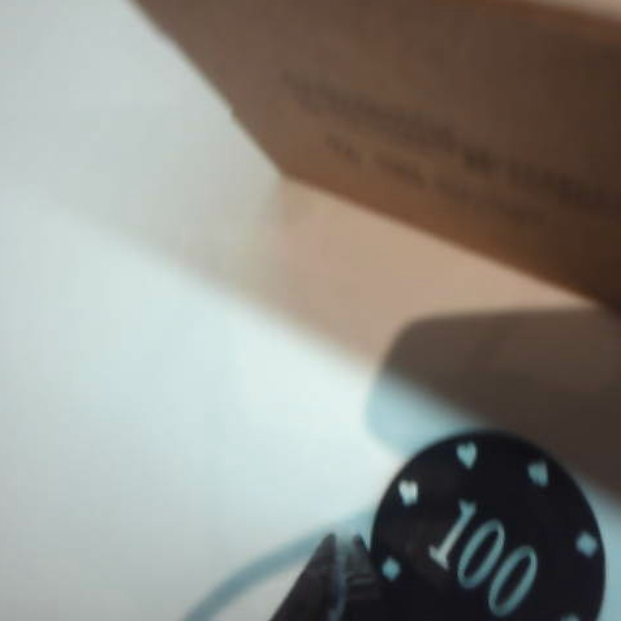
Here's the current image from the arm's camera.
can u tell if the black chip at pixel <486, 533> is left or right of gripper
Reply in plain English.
For alignment with the black chip at pixel <486, 533>, the direction of travel is right.
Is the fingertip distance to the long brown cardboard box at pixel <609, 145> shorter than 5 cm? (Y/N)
N
